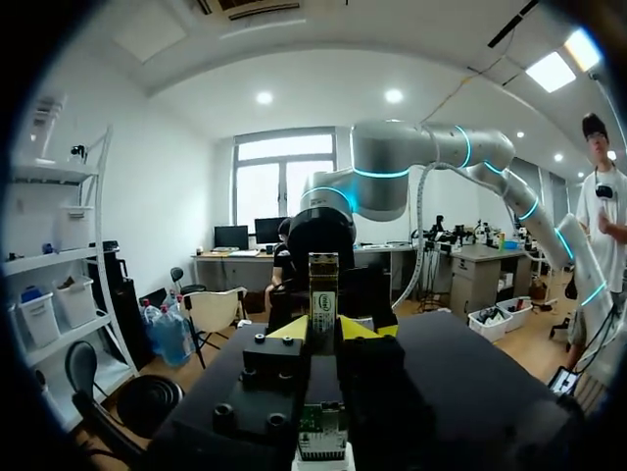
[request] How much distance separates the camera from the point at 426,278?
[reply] 2.40 meters.
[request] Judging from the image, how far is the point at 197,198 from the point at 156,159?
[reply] Around 0.97 meters, point to point.
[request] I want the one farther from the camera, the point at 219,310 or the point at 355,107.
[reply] The point at 355,107, it's more distant.
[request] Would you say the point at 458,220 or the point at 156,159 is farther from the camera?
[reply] The point at 458,220, I'd say.
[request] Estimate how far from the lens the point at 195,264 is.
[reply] Roughly 2.37 meters.
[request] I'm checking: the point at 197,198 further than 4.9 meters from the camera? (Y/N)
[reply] N
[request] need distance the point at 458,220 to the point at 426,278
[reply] roughly 1.12 meters
